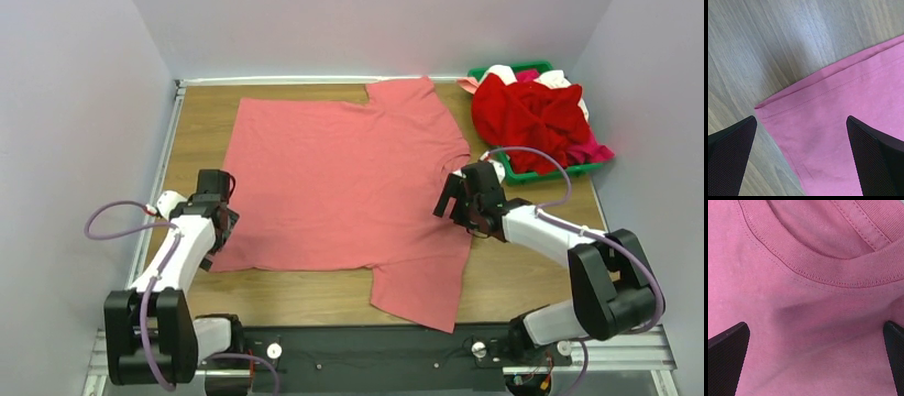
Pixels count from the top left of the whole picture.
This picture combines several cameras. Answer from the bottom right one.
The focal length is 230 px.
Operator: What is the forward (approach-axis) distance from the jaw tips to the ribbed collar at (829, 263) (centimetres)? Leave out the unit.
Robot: 3.1
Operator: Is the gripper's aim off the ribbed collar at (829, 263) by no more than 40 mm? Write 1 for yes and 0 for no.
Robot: 1
